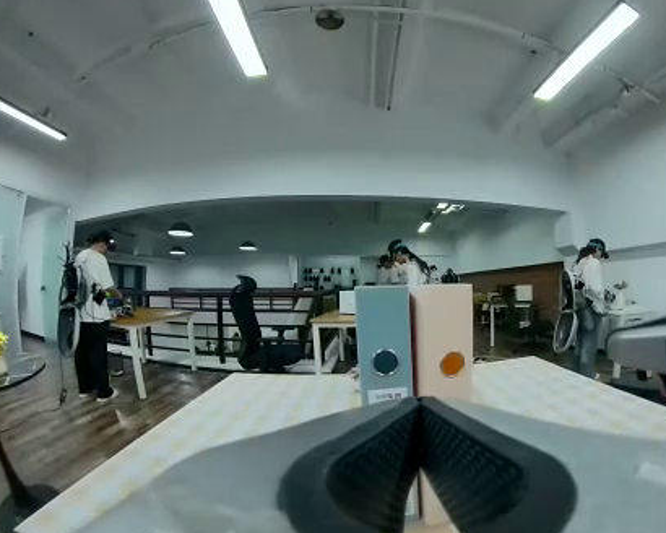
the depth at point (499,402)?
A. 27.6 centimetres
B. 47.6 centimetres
B.

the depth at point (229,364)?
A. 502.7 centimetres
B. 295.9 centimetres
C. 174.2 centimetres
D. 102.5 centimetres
B.

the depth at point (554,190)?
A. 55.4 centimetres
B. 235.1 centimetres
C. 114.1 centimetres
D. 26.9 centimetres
B.

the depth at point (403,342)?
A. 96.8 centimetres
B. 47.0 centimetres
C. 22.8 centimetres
C.

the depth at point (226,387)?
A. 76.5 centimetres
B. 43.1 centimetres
A.

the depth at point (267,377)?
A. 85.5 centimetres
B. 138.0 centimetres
A.

